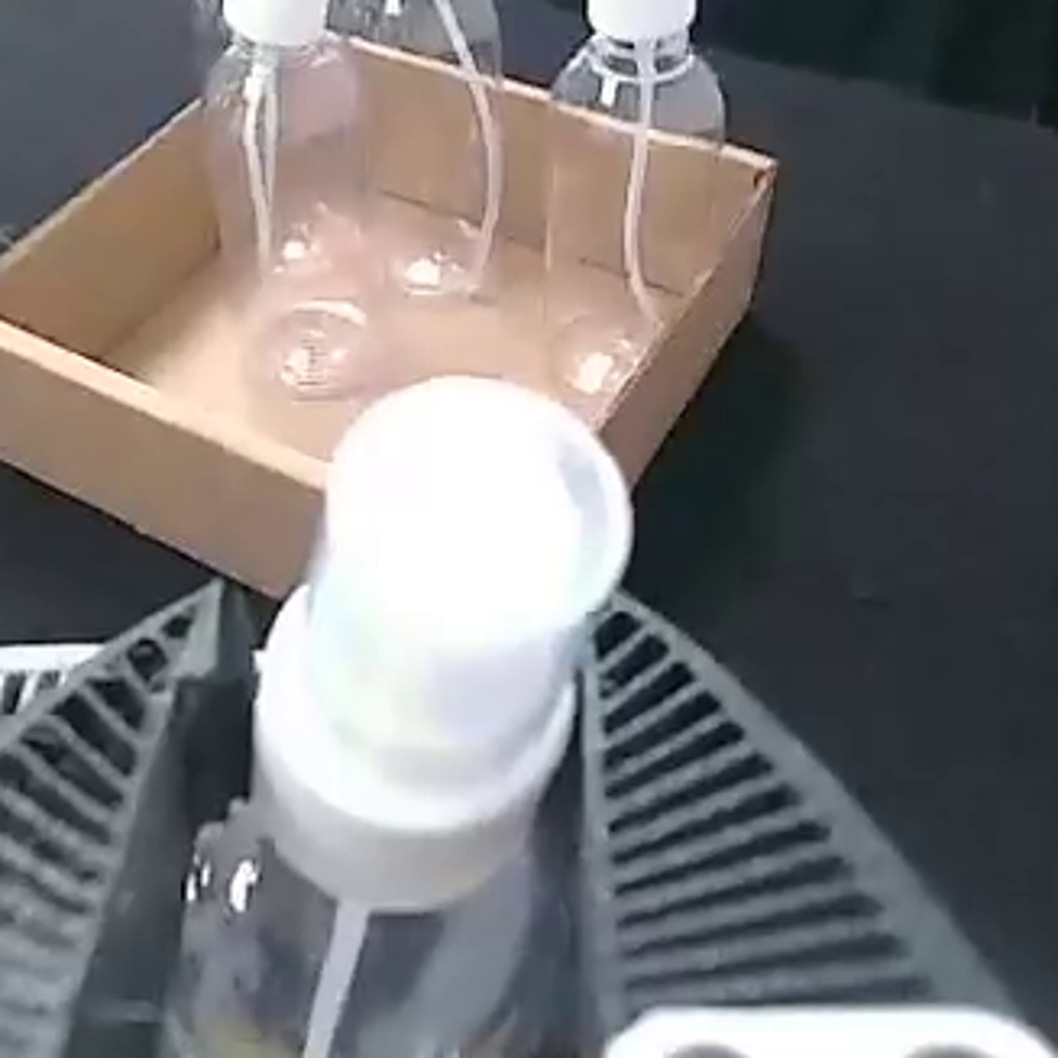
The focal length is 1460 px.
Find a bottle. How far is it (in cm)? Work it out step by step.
Position in the image: (632, 228)
Endpoints: (574, 110), (726, 110)
Size in the image = 726 - 574 = 152 px
Real size ≈ 3.4 cm
Depth = focal length · real size / size in the image = 1460 · 3.4 / 152 = 32.7 cm
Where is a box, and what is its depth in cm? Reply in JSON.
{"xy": [114, 260], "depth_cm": 36.8}
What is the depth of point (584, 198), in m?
0.342
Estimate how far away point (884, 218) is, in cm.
39.1
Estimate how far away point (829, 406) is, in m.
0.349
